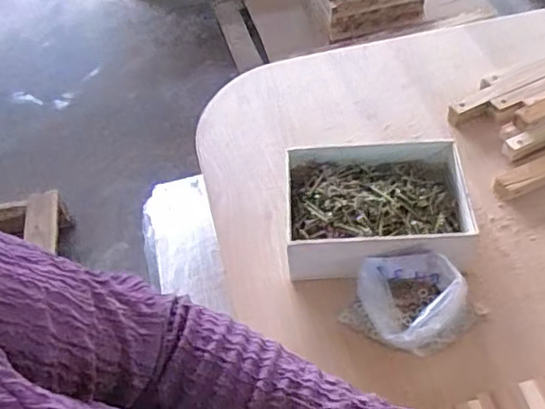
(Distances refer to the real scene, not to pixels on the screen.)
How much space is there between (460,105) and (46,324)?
1.999ft

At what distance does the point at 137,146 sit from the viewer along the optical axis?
198.8 cm

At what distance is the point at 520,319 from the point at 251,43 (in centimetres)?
170.6

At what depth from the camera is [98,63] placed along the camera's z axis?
83.03 inches

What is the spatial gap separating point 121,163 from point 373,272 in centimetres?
149.1

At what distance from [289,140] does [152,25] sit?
1.667 meters

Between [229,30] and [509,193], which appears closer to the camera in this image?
[509,193]

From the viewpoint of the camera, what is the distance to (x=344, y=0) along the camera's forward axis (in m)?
1.821

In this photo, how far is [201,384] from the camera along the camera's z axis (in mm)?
359

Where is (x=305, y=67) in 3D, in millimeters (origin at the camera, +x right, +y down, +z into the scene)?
(47, -195, 822)

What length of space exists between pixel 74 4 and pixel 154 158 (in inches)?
28.17

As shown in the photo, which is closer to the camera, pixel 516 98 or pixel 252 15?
pixel 516 98

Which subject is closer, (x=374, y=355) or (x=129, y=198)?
(x=374, y=355)

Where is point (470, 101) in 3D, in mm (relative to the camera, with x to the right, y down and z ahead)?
(259, -134, 742)

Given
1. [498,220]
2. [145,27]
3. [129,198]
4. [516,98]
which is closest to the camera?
[498,220]

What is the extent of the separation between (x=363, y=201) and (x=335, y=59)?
0.309 metres

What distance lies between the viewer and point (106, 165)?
76.43 inches

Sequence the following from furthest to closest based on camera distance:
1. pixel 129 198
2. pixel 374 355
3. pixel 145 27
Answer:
pixel 145 27
pixel 129 198
pixel 374 355

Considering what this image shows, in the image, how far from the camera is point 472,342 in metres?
0.556

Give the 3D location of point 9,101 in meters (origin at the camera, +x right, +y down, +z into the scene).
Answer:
(-0.880, -0.347, 1.999)

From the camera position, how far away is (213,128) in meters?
0.764

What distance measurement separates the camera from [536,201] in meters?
0.659

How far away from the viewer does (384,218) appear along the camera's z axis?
0.594 meters
